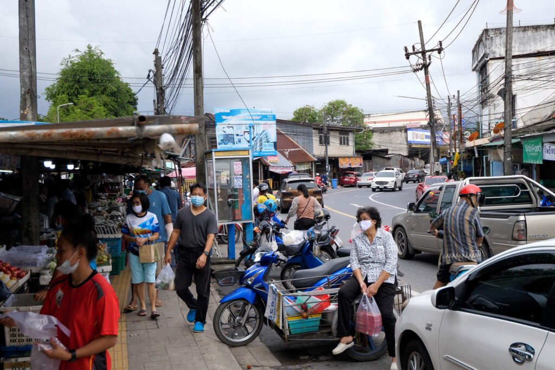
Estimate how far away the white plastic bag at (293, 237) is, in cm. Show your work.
Endpoints: (282, 237), (304, 237)
Real size ~ 38.3 cm
Size in pixels = 304 - 282 = 22 px
Focal length ~ 510 px
Depth = focal length * real size / size in pixels = 510 * 38.3 / 22 = 887.9 cm
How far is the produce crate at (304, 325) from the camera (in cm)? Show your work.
Endpoints: (288, 326), (320, 322)
Real size ~ 35.4 cm
Size in pixels = sqrt((320 - 288)**2 + (326 - 322)**2) = 32 px
Depth = focal length * real size / size in pixels = 510 * 35.4 / 32 = 564.2 cm
